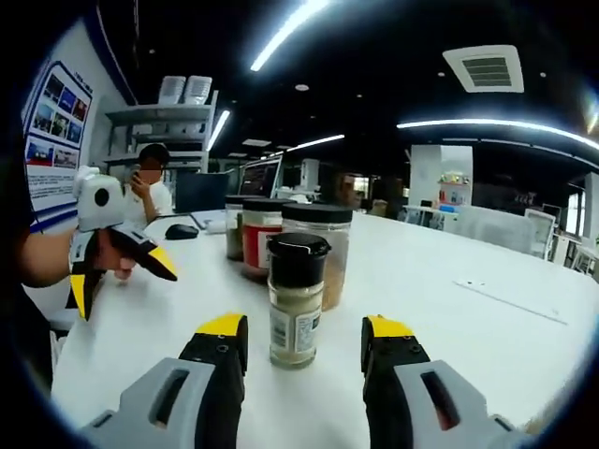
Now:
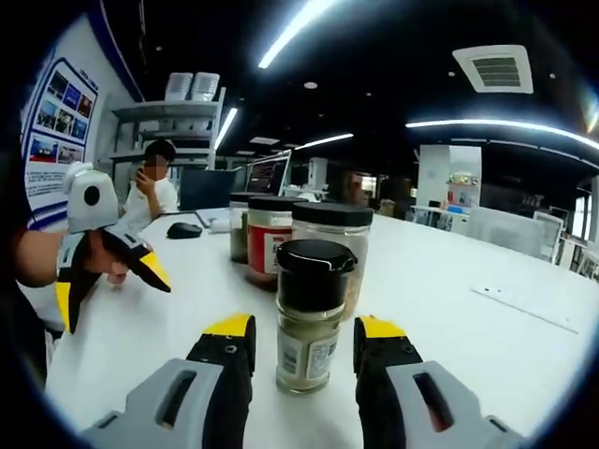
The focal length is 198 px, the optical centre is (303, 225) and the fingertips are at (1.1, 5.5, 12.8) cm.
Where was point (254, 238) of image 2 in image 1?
[248, 237]
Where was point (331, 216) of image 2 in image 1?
[317, 215]
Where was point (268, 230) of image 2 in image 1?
[261, 229]
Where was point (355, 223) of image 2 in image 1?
[338, 220]
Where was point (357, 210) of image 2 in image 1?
[342, 209]
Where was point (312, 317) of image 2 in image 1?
[296, 293]
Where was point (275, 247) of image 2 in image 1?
[267, 241]
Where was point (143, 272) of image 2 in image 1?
[151, 265]
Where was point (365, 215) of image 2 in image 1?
[347, 213]
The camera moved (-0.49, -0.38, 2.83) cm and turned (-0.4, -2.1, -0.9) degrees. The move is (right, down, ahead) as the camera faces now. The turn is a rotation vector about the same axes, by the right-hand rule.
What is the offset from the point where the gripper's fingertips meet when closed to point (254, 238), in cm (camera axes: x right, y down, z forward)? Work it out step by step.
Match in image 1: (248, 237)
Lens distortion: small
Corrected for the turn = (248, 237) rotated by (0.4, 2.1, 0.9) degrees = (256, 235)
Disparity in y = 235 - 238 = -3 px, too small to triangulate
Estimated depth: about 25.0 cm
Right of the camera: about -6.4 cm
Down from the camera: about 1.7 cm
From the fingertips = (right, down, depth) - fingertips = (-6.4, 1.7, 25.0) - (1.1, 5.5, 12.8) = (-7.5, -3.8, 12.2) cm
Between the fingers? no
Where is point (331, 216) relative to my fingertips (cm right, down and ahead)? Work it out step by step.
Match in image 1: (317, 215)
Lens distortion: small
Corrected for the turn = (317, 215) rotated by (0.4, 2.1, 0.9) degrees = (324, 214)
Disparity in x = 324 - 331 = -7 px, too small to triangulate
Estimated depth: about 17.5 cm
Right of the camera = (x - centre x) * depth / focal length = (331 - 303) * 17.5 / 198 = 2.5 cm
Down from the camera = (y - centre y) * depth / focal length = (216 - 225) * 17.5 / 198 = -0.8 cm
From the fingertips = (right, down, depth) - fingertips = (2.5, -0.8, 17.5) - (1.1, 5.5, 12.8) = (1.4, -6.3, 4.7) cm
Between the fingers? no
